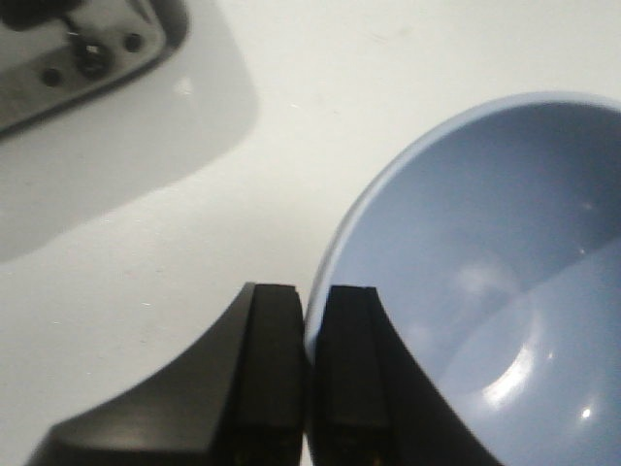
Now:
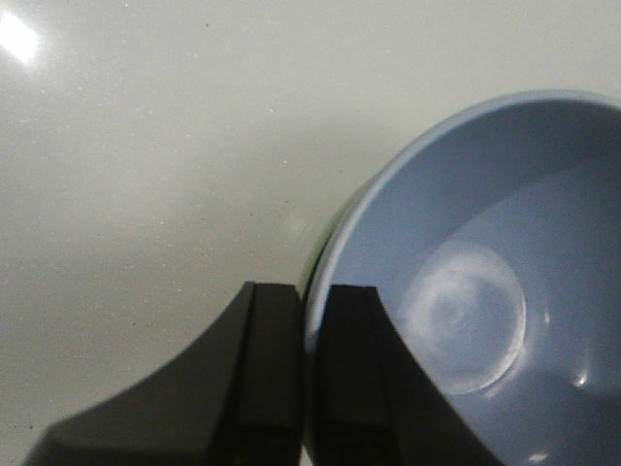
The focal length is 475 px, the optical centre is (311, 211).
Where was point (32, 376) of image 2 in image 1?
hidden
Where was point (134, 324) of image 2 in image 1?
hidden
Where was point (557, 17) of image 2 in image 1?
out of view
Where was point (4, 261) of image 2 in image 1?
hidden
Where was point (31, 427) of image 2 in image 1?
hidden
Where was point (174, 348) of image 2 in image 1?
hidden
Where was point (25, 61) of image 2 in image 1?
[325, 208]
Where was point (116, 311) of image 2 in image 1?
hidden
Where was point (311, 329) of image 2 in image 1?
moved
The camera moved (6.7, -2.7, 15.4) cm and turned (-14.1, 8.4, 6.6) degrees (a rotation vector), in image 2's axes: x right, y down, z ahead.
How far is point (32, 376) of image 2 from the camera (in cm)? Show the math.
In image 1: hidden, so can't triangulate
Estimated depth ≈ 18.8 cm
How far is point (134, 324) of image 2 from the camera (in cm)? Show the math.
In image 1: hidden, so can't triangulate
Estimated depth ≈ 19.3 cm
